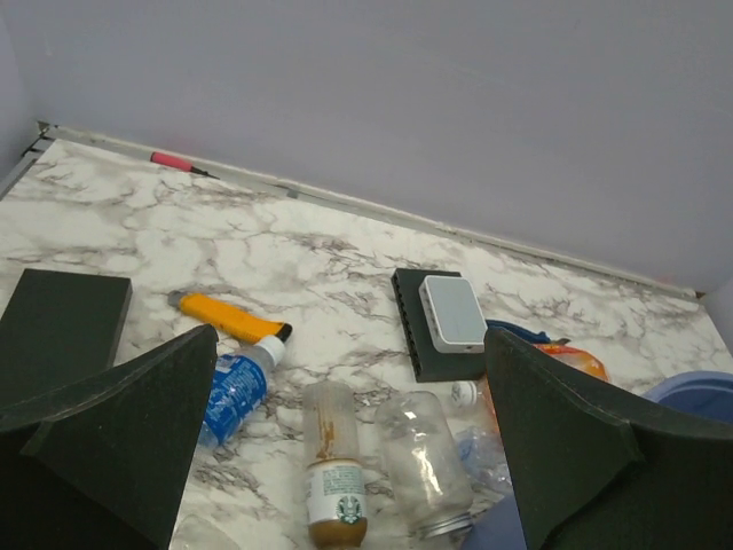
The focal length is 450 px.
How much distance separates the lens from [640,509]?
0.07 meters

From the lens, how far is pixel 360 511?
1.265ft

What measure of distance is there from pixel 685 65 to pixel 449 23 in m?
0.30

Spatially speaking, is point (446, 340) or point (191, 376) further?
point (446, 340)

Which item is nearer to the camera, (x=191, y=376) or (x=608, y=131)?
(x=191, y=376)

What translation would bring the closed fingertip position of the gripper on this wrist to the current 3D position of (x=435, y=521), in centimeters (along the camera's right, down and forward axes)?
(6.5, 19.5, 24.7)

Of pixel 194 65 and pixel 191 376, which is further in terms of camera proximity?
pixel 194 65

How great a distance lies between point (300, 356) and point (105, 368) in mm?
195

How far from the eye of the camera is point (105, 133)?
0.65 meters

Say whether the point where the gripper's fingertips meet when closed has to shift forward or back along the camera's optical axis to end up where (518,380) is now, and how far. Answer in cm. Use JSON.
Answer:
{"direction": "back", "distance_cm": 3.3}

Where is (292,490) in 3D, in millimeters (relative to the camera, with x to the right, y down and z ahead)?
(-74, 200, 424)

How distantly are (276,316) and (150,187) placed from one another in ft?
0.86

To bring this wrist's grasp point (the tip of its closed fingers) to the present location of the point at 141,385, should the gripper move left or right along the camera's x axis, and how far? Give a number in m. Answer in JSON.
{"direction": "left", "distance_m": 0.045}

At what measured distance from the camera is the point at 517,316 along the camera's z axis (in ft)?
2.17

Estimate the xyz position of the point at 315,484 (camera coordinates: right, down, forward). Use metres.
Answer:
(-0.048, 0.180, 0.395)

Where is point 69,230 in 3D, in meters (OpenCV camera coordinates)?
(-0.357, -0.059, 0.527)

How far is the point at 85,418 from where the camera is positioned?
0.08 m

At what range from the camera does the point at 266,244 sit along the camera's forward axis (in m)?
0.60

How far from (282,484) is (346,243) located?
0.34 m

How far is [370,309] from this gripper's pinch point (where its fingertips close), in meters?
0.44

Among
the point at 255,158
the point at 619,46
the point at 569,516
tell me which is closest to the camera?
the point at 569,516

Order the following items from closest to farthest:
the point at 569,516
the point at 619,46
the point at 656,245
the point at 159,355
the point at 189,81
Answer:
the point at 569,516 → the point at 159,355 → the point at 619,46 → the point at 189,81 → the point at 656,245

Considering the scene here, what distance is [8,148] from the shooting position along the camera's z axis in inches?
23.05

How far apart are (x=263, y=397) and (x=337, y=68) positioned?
413 millimetres

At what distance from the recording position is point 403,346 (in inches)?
22.33

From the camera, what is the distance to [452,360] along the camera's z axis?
21.46 inches

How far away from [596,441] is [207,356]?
0.11m
